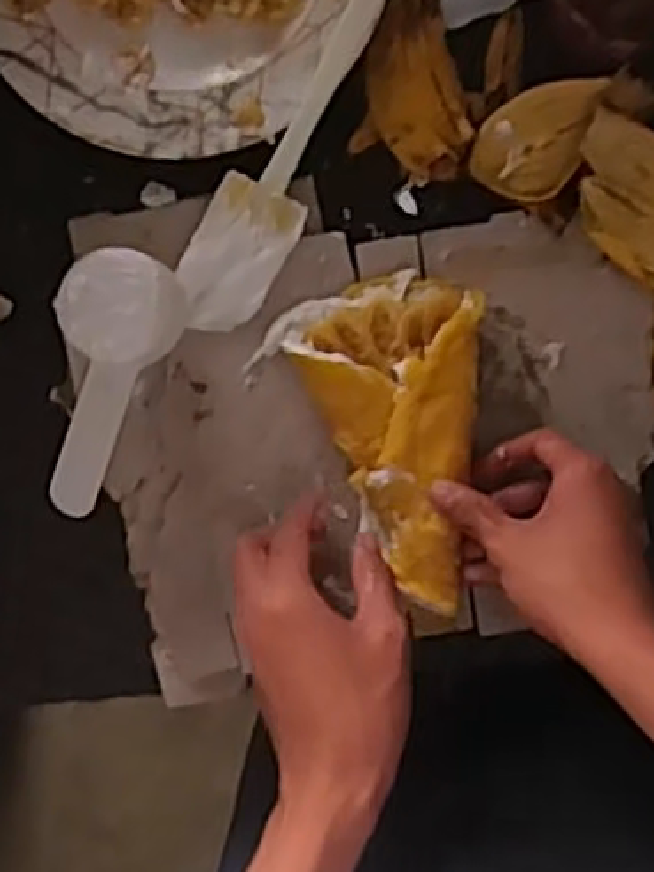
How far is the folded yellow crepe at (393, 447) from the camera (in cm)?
59.4
